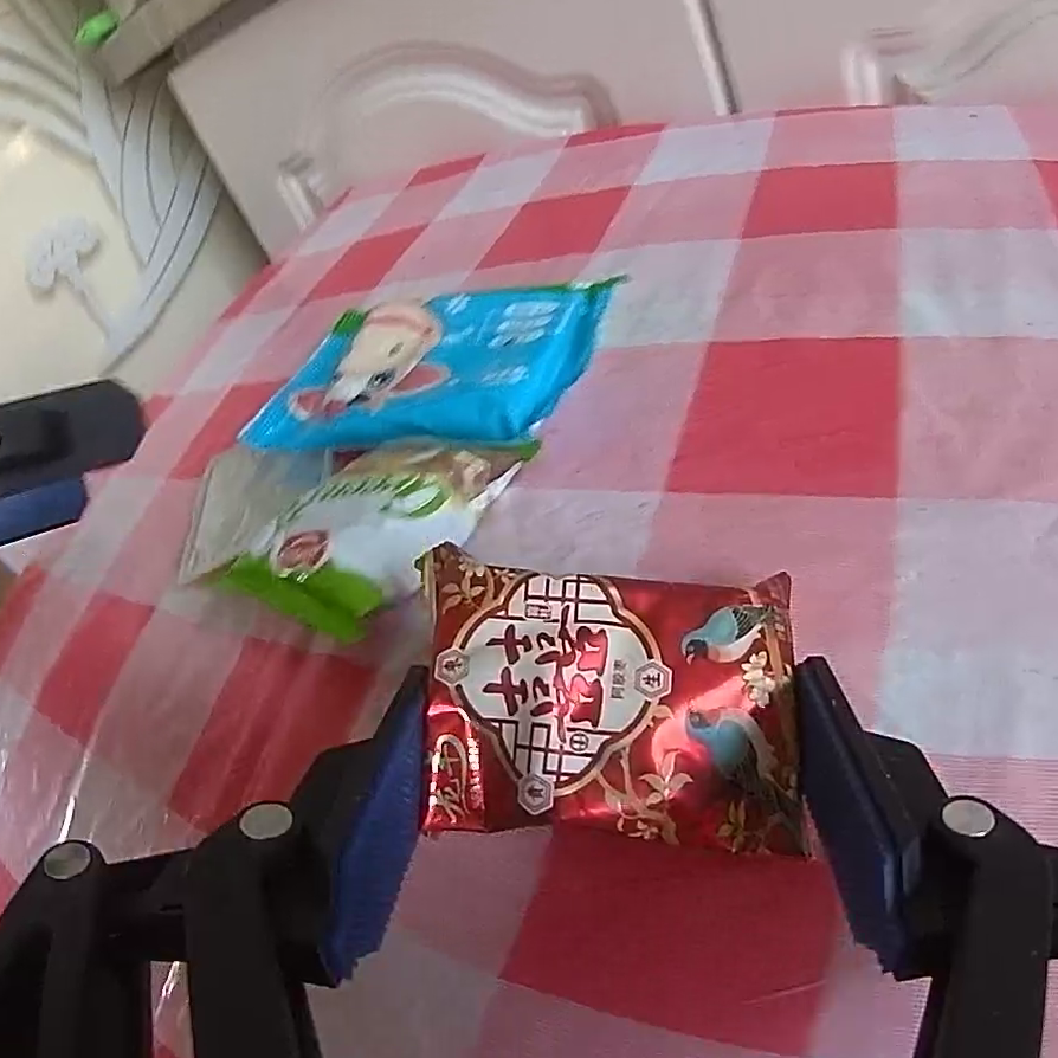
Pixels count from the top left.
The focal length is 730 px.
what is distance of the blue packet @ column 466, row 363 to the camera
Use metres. 0.206 m from the camera.
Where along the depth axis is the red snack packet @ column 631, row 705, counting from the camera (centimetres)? Estimated at 10.8 cm.
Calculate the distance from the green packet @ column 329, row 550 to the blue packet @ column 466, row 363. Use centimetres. Estimated: 7.6 cm.
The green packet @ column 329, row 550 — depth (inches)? Maybe 6.0 in.
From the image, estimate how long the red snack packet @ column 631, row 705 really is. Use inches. Maybe 2.2 in.
